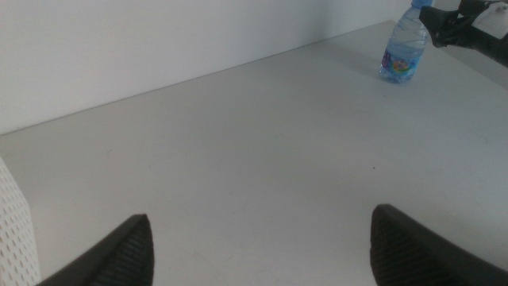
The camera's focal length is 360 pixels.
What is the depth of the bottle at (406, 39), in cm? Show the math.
Actual span ≈ 6.2 cm
Edge pixels: (391, 34), (424, 45)
Span in pixels = √((424 − 391)² + (45 − 34)²) = 35 px
Distance from the camera = focal length × actual span / span in pixels = 360 × 6.2 / 35 = 63.8 cm
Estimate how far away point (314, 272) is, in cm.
43.6
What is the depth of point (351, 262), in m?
0.445
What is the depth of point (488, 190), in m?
0.525
